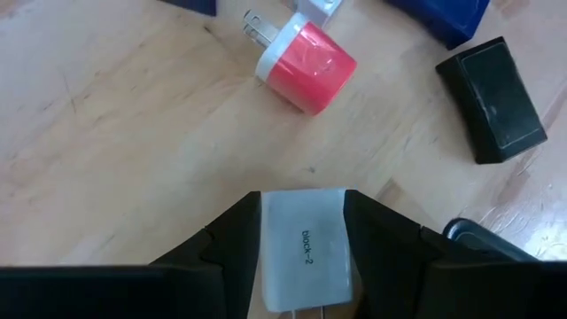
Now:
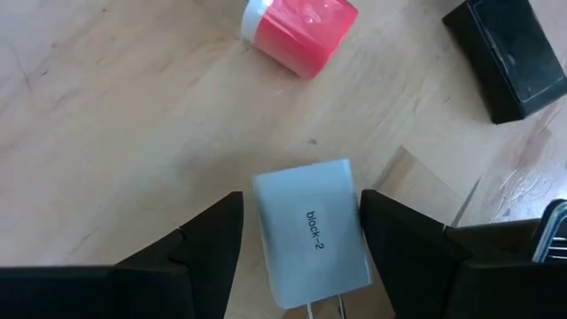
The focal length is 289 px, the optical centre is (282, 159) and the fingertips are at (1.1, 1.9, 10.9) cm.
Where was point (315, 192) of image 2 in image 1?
[311, 213]
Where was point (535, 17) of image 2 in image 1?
[517, 73]
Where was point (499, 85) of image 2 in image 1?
[482, 131]
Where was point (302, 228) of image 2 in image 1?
[297, 244]
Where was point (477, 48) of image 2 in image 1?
[464, 97]
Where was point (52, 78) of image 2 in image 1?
[93, 101]
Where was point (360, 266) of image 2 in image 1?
[341, 282]
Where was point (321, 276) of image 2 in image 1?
[307, 286]
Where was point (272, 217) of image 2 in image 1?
[272, 232]
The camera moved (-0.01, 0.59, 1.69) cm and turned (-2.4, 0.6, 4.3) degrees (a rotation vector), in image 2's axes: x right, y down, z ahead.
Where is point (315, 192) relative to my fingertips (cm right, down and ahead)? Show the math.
Same point in image 1: (311, 213)
Lens distortion: small
With the camera's turn undone = (311, 213) rotated by (2.4, -0.6, -4.3) degrees = (311, 198)
Shift in y = 198 - 192 = 6 px, too small to triangulate
Estimated depth: about 10.2 cm
Right of the camera = (x - centre x) * depth / focal length = (315 - 282) * 10.2 / 289 = 1.2 cm
Down from the camera = (y - centre y) * depth / focal length = (192 - 159) * 10.2 / 289 = 1.2 cm
Offset = (right, down, depth) - fingertips = (1.2, 1.2, 10.2) - (1.1, 1.9, 10.9) = (0.1, -0.7, -0.7) cm
If I closed now, would that point be between the fingertips? yes
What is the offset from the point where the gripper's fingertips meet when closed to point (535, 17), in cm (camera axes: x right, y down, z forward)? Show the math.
Same point in image 1: (517, 73)
Lens distortion: small
With the camera's turn undone = (517, 73) rotated by (2.4, -0.6, -4.3) degrees = (508, 43)
Shift in x = 508 - 535 = -27 px
Pixels from centre = 508 - 282 = 226 px
Depth = (focal length * move right - pixels from centre * move ahead) / shift = (289 * (-0.01) - 226 * 1.69) / (-27) = (-2.89 - 381.94) / (-27) = -384.83 / (-27) = 14.3 cm
Right of the camera: about 12.7 cm
Down from the camera: about -7.1 cm
Offset = (right, down, depth) - fingertips = (12.7, -7.1, 14.3) - (1.1, 1.9, 10.9) = (11.6, -9.0, 3.4) cm
If I closed now, would that point be between the fingertips? no
